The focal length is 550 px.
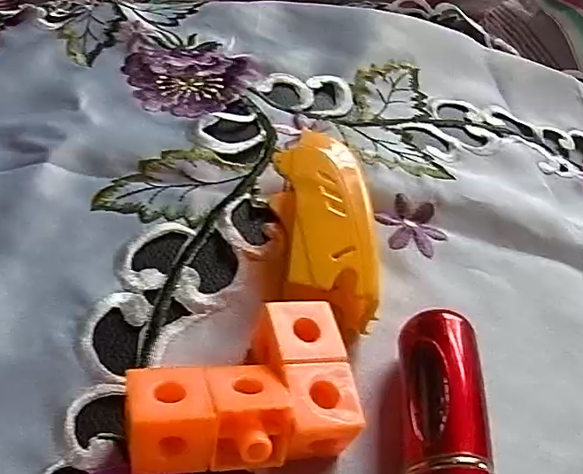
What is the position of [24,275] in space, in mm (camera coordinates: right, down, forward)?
(-86, 10, 162)

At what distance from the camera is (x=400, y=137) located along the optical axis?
24.6cm

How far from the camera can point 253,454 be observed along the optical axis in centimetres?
12.4

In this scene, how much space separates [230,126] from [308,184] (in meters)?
0.068

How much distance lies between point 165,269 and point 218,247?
2.1 cm

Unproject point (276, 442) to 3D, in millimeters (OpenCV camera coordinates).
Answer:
(-3, 50, 128)

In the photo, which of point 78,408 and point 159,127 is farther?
point 159,127

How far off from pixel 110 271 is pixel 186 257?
0.026 meters

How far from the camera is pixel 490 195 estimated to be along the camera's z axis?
22.9 centimetres

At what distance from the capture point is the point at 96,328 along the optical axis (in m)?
0.155

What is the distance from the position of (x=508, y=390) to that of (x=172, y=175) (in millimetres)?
142

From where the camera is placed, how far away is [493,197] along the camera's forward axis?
22.9cm

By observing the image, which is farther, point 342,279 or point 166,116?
point 166,116

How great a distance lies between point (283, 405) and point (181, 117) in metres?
0.144

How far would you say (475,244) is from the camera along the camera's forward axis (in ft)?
0.689

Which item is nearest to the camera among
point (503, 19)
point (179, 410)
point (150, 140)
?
point (179, 410)

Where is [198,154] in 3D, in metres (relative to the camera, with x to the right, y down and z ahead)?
(-0.035, -0.033, 0.212)

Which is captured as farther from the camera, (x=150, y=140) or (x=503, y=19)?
(x=503, y=19)

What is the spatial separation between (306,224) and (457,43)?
0.215 metres

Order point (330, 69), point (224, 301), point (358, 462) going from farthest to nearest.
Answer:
1. point (330, 69)
2. point (224, 301)
3. point (358, 462)

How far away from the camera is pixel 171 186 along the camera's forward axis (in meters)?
0.201

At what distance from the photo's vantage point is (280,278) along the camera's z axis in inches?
7.15

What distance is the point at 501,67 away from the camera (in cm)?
31.7
